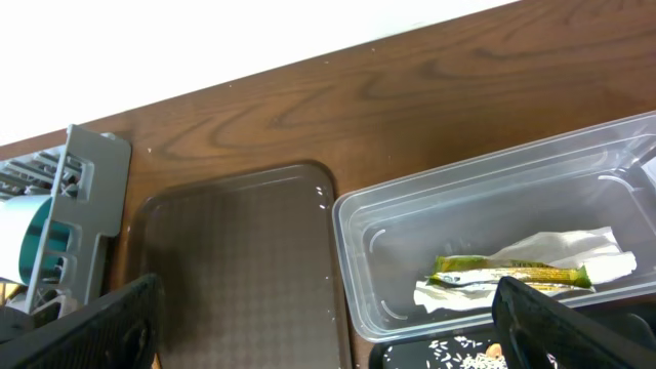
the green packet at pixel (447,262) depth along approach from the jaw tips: 0.206 metres
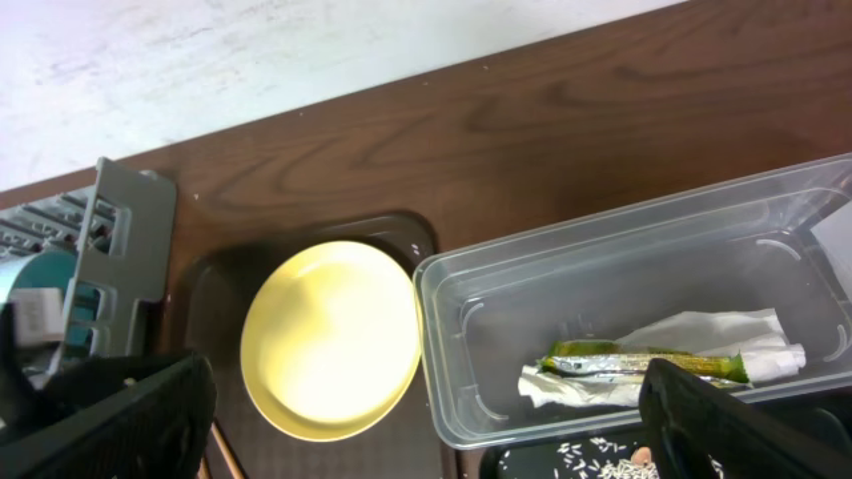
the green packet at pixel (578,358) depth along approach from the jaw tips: 0.190 metres
